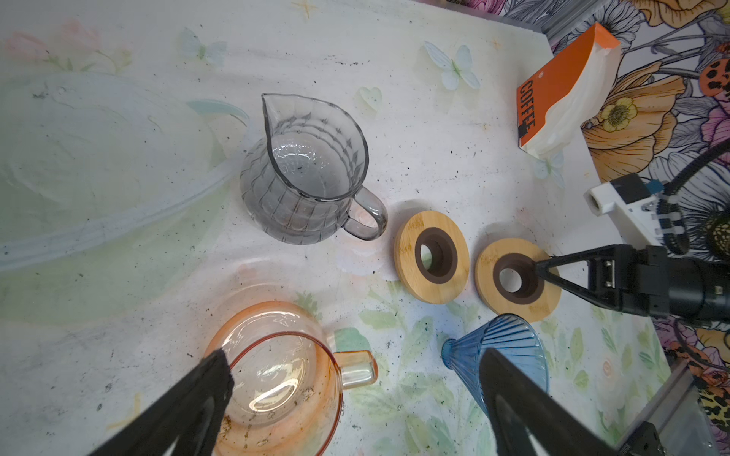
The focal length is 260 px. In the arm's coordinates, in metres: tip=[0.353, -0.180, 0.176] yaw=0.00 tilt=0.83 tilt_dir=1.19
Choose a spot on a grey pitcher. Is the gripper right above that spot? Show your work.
Grey pitcher: pixel (285, 195)
Where the gripper would land: (288, 328)
Gap right in the image ≈ -0.019 m
Gap up in the image ≈ 0.093 m
Image right, in the arm's axes = (cos(yaw), sin(yaw)) = (cos(0.00), sin(0.00)) = (1.000, 0.000)
Image up, in the arm's axes = (-sin(yaw), cos(yaw)) = (0.000, 1.000)
Move = gap right * image right + gap up * image up = -0.019 * (1.000, 0.000) + 0.093 * (0.000, 1.000) = (-0.019, 0.093) m
Goal = tip + move = (0.353, -0.180) + (-0.019, 0.093) = (0.334, -0.087) m
Length of the move = sqrt((-0.019)^2 + 0.093^2) = 0.095 m
Lined up (within 0.02 m)? 0.095 >= 0.02, so no
